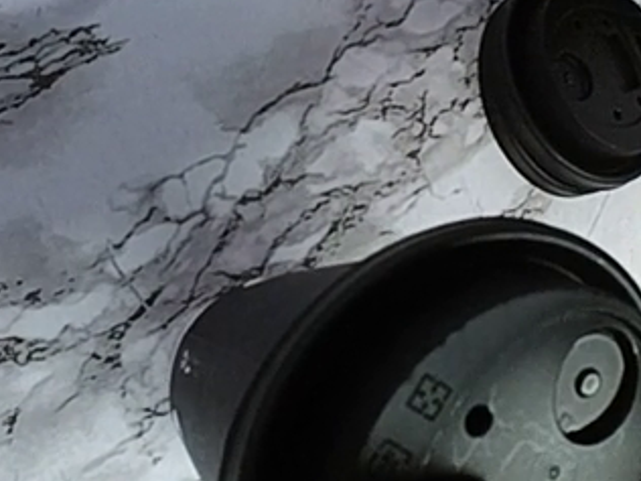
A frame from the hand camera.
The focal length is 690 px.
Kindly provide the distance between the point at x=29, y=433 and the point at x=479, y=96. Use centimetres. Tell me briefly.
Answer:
Best guess: 19 centimetres.
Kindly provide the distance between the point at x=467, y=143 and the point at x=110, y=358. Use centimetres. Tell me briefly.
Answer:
Best guess: 15 centimetres.
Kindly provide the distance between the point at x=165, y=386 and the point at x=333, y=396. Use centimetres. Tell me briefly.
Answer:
Best guess: 12 centimetres.
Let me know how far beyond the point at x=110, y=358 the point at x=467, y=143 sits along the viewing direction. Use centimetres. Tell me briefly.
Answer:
Roughly 6 centimetres farther from the camera.
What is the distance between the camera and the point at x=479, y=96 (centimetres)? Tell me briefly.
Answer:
That's 25 centimetres.
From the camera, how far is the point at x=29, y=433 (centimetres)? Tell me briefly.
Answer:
That's 18 centimetres.
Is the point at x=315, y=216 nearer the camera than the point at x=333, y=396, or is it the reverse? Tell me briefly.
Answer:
The point at x=333, y=396 is the nearer one.
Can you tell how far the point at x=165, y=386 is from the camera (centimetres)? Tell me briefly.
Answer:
20 centimetres from the camera.
